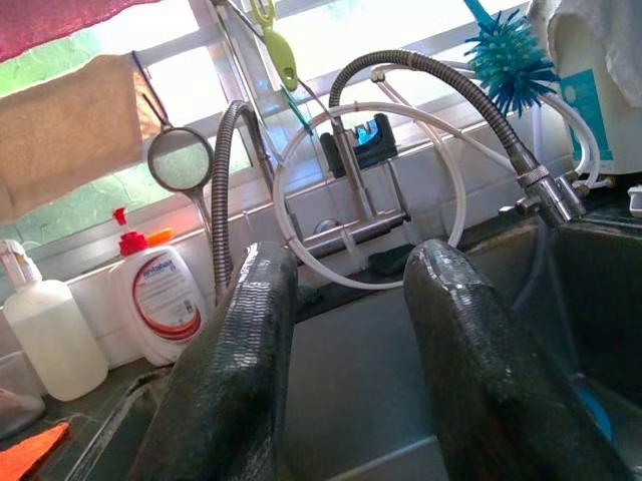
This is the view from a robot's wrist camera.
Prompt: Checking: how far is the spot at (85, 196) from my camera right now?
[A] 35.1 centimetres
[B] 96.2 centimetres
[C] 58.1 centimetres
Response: C

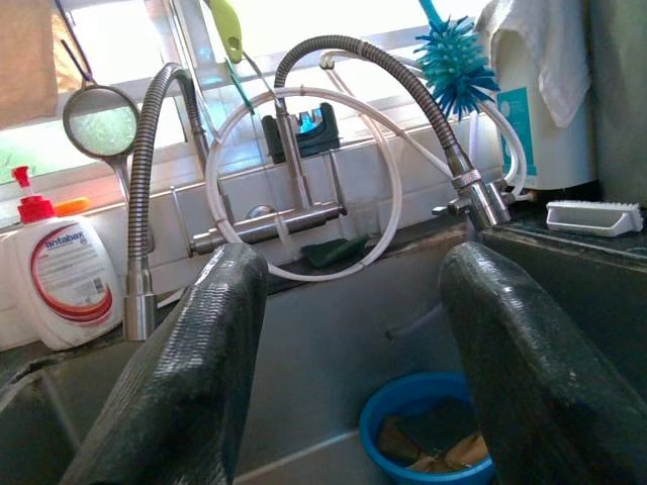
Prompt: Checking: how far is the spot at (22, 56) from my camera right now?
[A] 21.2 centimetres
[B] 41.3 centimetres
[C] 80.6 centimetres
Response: B

